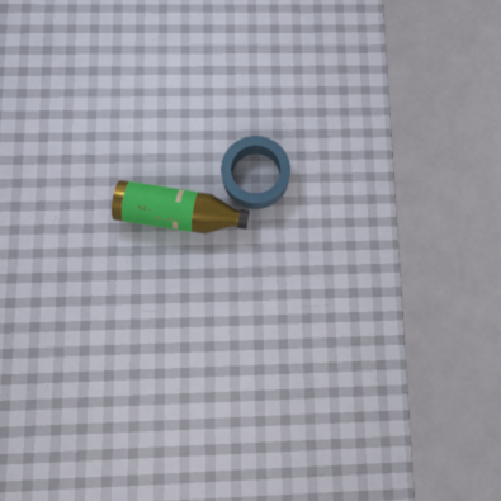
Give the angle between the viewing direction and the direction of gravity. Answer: 8 deg
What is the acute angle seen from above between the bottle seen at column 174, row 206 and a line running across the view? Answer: 9 deg
